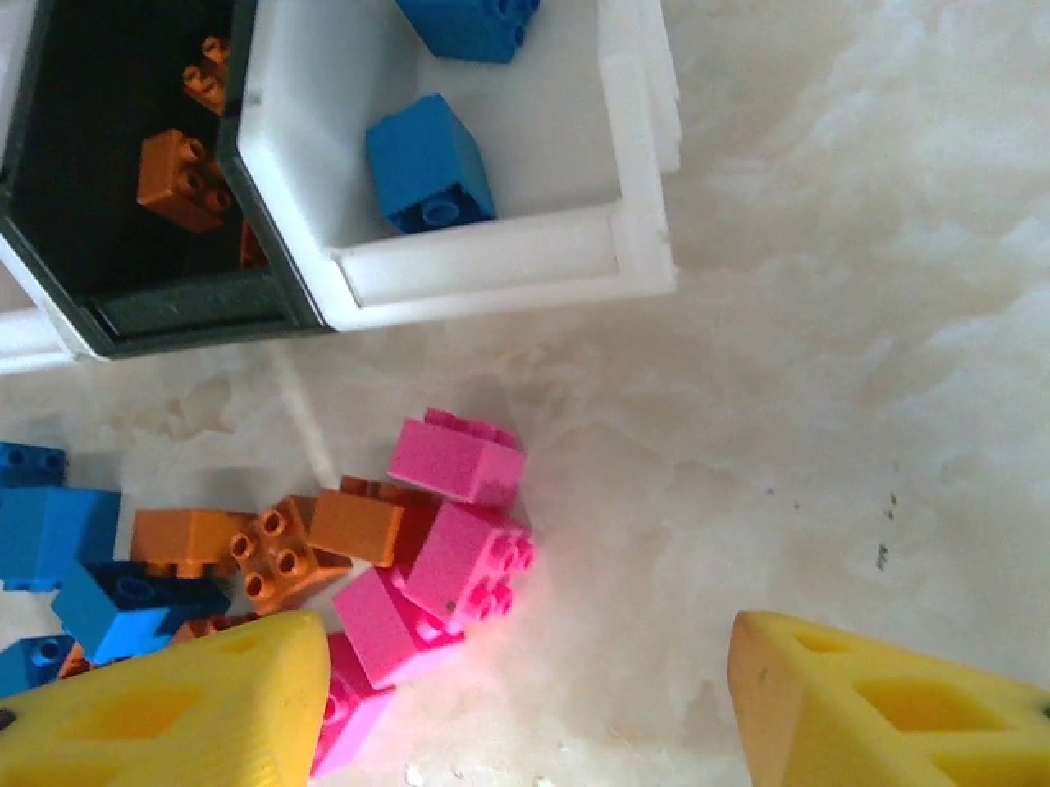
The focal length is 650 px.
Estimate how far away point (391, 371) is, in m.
0.251
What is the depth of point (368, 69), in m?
0.240
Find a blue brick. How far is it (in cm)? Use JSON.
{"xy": [429, 171], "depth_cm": 22.0}
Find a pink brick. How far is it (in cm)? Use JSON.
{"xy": [399, 643], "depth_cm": 19.1}
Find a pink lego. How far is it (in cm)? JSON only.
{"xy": [465, 459], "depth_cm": 19.5}
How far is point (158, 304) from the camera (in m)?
0.248
